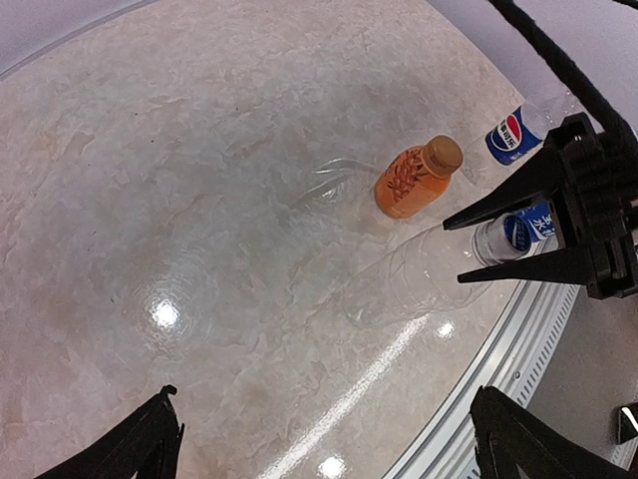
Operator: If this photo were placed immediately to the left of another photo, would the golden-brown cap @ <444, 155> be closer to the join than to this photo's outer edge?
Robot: Yes
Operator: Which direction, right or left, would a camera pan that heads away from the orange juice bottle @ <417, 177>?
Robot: Left
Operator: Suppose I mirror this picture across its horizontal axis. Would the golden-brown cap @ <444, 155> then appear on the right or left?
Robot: Right
